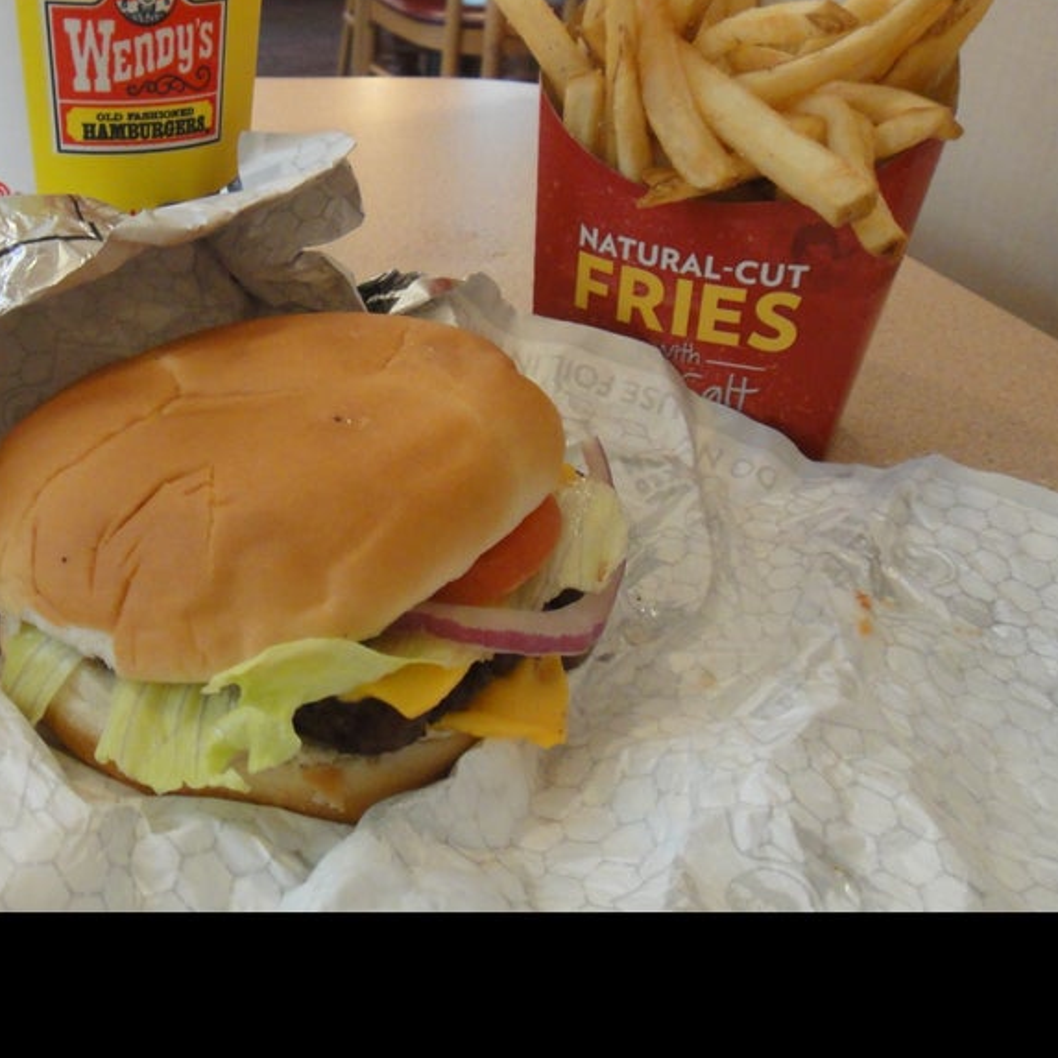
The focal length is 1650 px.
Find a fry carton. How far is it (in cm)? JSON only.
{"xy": [730, 253], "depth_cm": 40.3}
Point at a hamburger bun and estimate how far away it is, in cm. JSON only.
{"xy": [263, 512], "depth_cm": 32.5}
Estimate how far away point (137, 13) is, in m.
0.373
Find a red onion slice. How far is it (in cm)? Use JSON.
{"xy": [529, 625], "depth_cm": 33.7}
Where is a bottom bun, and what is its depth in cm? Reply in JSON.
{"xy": [283, 780], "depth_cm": 32.5}
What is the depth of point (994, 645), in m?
0.366
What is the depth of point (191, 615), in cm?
31.9
